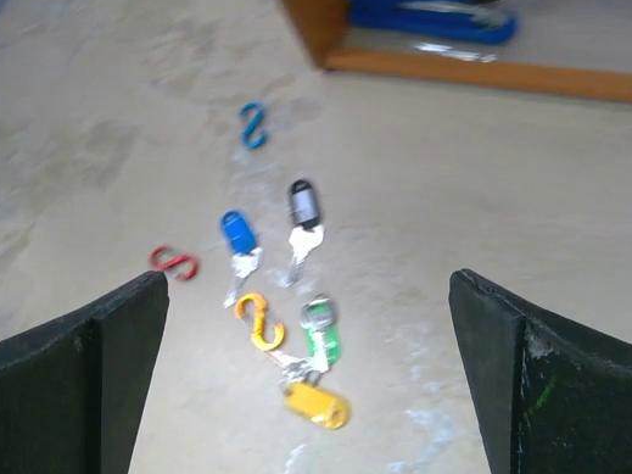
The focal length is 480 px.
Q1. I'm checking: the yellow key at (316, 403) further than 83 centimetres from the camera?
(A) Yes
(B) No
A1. B

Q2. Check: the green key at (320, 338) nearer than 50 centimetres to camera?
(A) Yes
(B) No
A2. A

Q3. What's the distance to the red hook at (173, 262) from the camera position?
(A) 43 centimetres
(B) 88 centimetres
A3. A

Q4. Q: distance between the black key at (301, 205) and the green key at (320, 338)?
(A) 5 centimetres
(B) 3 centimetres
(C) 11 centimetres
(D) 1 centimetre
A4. C

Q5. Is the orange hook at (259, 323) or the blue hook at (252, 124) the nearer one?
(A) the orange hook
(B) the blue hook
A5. A

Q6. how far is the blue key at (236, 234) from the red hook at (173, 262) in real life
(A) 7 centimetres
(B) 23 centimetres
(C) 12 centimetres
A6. A

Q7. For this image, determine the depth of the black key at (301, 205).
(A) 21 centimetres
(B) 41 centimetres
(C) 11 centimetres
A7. B

